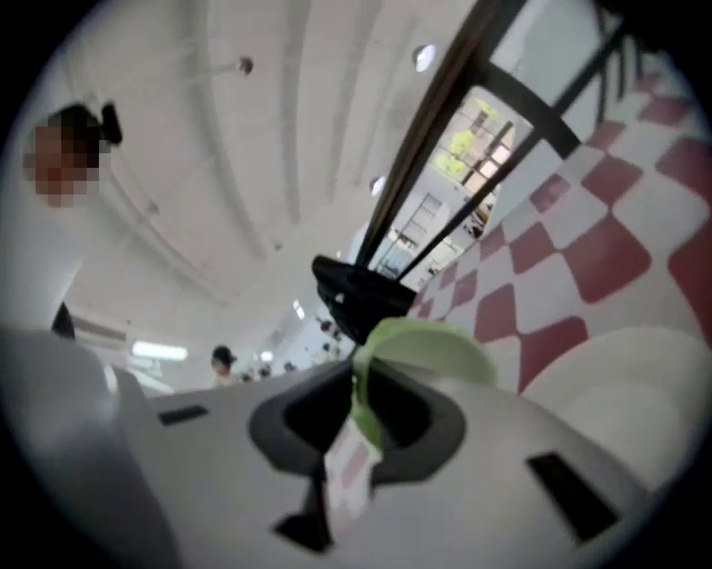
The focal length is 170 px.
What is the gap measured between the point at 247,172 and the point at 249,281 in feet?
9.057

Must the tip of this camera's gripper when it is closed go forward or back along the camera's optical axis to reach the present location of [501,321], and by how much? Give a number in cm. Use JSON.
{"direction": "forward", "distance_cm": 5.3}

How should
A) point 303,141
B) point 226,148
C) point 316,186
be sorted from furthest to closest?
point 316,186 > point 303,141 > point 226,148

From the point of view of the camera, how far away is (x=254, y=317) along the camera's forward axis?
13.767 ft

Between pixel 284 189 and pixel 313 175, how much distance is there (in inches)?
36.61

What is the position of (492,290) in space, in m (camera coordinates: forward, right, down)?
(0.207, 0.194, 0.016)

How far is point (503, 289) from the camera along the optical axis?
0.185 meters

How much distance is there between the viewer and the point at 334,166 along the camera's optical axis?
4208 millimetres

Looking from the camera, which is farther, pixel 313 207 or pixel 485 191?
pixel 313 207

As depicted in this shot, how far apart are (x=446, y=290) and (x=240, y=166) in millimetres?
3490

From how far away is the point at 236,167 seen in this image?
212.3cm

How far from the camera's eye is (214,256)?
2.658 m

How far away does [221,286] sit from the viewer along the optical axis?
10.443 feet

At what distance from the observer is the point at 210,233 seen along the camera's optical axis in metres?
2.381

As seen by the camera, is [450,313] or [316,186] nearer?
[450,313]

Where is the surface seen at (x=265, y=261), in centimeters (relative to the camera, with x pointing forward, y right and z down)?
(424.1, -260.1, -49.2)

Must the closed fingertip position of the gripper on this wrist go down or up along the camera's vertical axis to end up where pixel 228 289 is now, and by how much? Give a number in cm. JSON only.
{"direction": "down", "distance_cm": 18.8}

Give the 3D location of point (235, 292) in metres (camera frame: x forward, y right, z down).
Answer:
(3.690, -3.174, 0.340)

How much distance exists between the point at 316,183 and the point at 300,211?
0.882 m

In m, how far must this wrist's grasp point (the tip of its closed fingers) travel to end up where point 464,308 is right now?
0.232

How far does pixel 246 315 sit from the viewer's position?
13.226 ft

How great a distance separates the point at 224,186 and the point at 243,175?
390 mm

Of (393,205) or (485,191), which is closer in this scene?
(485,191)

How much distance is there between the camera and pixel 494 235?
278mm

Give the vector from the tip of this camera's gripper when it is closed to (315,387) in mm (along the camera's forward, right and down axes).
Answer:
(-35, -14, -1)

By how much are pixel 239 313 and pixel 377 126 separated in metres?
6.843

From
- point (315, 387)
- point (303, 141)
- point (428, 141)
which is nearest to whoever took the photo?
point (315, 387)
